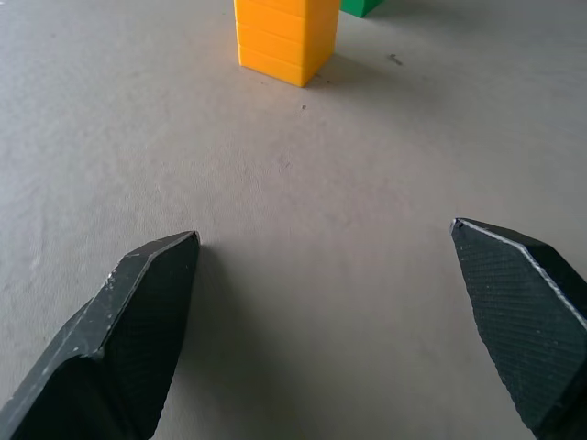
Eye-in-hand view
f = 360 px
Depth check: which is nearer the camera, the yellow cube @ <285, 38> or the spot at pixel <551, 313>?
the spot at pixel <551, 313>
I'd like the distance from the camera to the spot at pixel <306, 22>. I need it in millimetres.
128 mm
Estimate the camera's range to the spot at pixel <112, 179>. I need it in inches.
4.6 in
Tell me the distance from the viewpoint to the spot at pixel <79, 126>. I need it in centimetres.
13.1 cm
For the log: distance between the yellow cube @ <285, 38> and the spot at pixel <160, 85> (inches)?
2.1 in
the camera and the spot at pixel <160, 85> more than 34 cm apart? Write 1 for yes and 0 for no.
0
